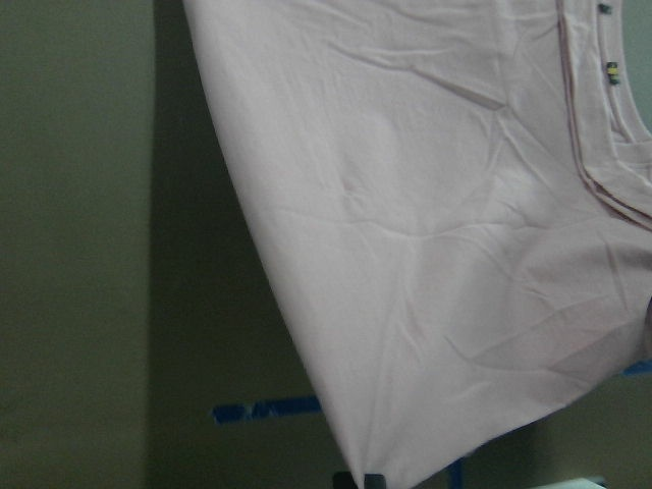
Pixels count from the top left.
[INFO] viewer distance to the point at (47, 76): 307mm
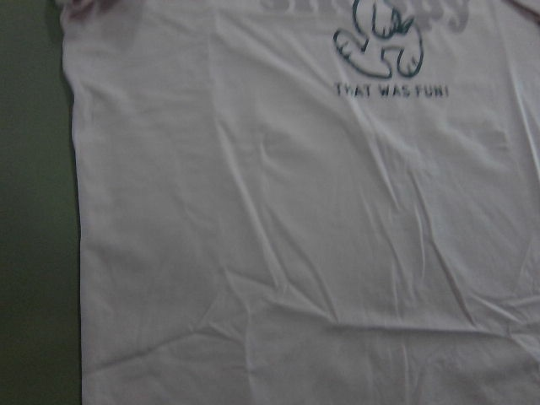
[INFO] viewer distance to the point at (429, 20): 354mm
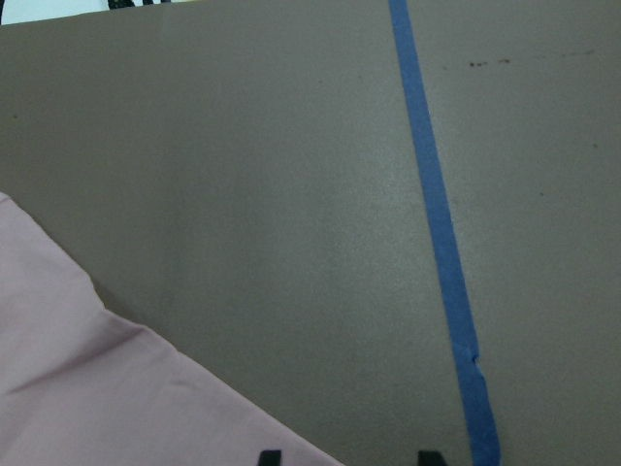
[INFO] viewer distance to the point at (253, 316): 185mm
